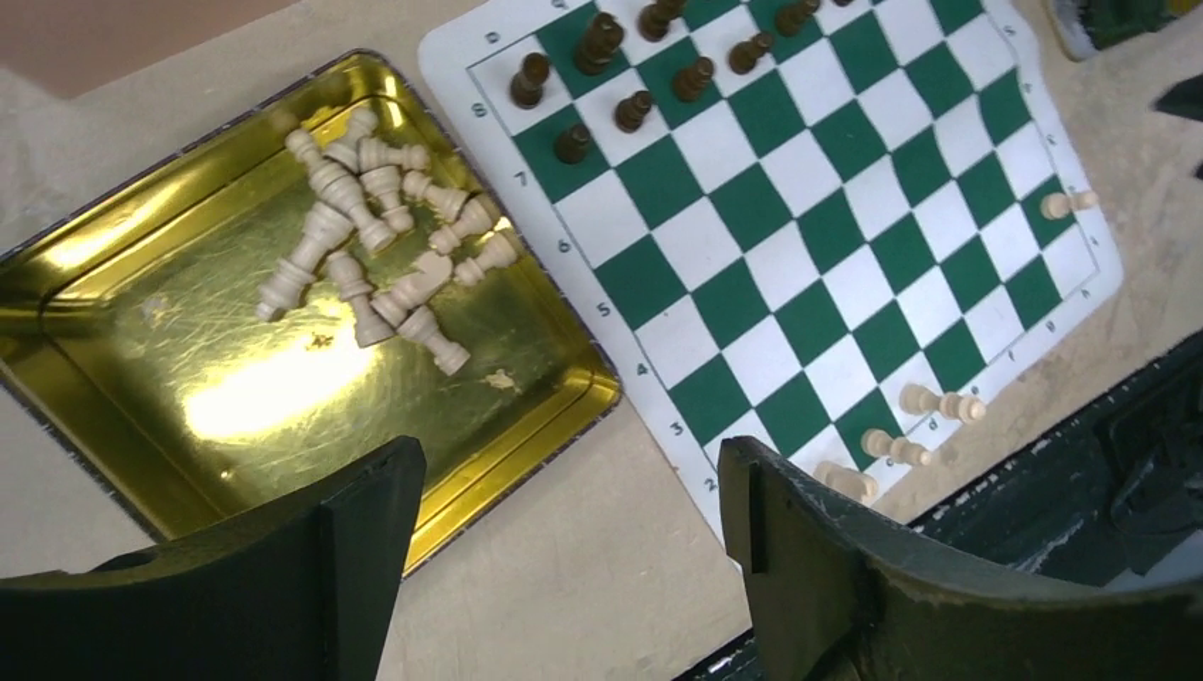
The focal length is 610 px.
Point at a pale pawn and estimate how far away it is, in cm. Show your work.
Pixel: (419, 327)
Edge pixels: (409, 317), (460, 367)
Size in pixels = sqrt((460 - 409)**2 + (367 - 317)**2) = 71 px
True size ~ 3.1 cm
Depth = focal length * true size / size in pixels = 610 * 3.1 / 71 = 26.6 cm
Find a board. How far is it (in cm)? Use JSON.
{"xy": [803, 254], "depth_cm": 33.6}
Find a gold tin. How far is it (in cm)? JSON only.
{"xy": [210, 405], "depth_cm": 25.6}
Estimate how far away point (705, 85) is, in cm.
31.6
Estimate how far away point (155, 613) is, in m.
0.06
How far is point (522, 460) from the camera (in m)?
0.26
